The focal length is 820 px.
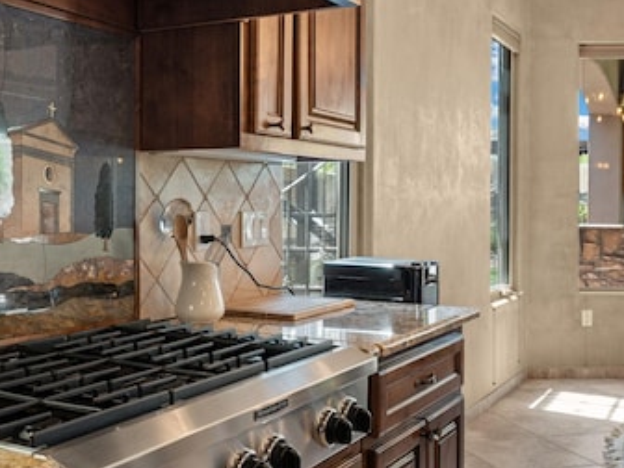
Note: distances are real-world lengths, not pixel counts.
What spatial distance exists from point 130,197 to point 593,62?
4.76 metres

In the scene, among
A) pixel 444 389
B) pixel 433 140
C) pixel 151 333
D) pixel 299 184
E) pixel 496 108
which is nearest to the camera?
pixel 151 333

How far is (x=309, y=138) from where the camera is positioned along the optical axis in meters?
2.38

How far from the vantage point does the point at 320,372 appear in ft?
5.64

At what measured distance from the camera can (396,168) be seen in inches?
148

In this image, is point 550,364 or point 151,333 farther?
point 550,364

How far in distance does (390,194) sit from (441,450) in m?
1.56

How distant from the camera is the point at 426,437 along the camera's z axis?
2.26 metres

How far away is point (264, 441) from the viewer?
151cm

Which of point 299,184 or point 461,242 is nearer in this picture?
point 299,184

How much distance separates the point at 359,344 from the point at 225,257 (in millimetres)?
729

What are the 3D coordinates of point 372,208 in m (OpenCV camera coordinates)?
(0.26, -0.11, 3.52)

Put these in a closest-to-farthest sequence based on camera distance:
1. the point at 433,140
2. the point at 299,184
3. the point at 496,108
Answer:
1. the point at 299,184
2. the point at 433,140
3. the point at 496,108

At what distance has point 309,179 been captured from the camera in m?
3.49

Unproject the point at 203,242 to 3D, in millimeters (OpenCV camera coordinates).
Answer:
(-325, 24, 2447)

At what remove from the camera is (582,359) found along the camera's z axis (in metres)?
6.04

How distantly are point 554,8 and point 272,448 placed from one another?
204 inches

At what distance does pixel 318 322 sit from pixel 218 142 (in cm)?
58

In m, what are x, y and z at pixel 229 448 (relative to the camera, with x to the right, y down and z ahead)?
(-0.14, 0.37, 1.41)

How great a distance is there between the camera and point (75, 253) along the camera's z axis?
203 centimetres

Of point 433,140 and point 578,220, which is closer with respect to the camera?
point 433,140

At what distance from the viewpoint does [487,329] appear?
16.4 ft

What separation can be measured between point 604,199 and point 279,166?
153 inches
